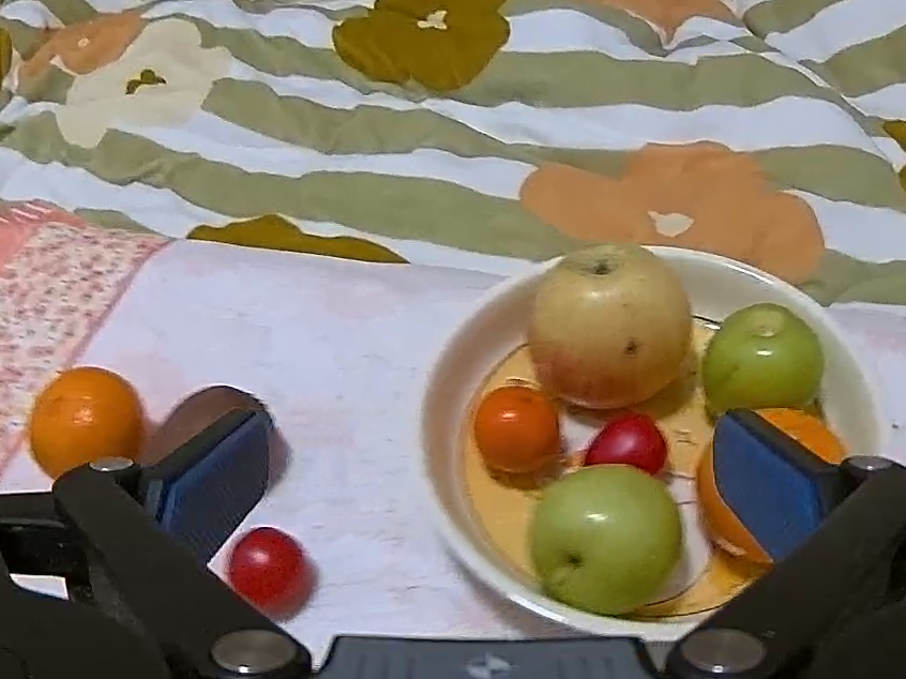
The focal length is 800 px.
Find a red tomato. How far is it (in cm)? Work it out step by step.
Position in the image: (627, 440)
Edges: (593, 437), (668, 448)
Size in pixels = sqrt((668 - 593)^2 + (448 - 437)^2) = 76 px
True size ≈ 3.0 cm
Depth = focal length * true size / size in pixels = 800 * 3.0 / 76 = 31.6 cm
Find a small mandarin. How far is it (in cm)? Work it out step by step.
Position in the image: (517, 426)
Edges: (514, 383), (517, 475)
Size in pixels = sqrt((517 - 514)^2 + (475 - 383)^2) = 92 px
True size ≈ 3.8 cm
Depth = focal length * true size / size in pixels = 800 * 3.8 / 92 = 33.0 cm
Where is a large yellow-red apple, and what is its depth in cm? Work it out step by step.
Position in the image: (608, 326)
Edges: (526, 328), (693, 328)
Size in pixels = 693 - 526 = 167 px
True size ≈ 7.1 cm
Depth = focal length * true size / size in pixels = 800 * 7.1 / 167 = 34.0 cm
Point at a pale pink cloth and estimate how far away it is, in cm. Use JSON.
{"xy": [346, 344], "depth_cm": 39.9}
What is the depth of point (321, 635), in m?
0.28
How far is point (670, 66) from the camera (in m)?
0.87
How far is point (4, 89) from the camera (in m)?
1.05
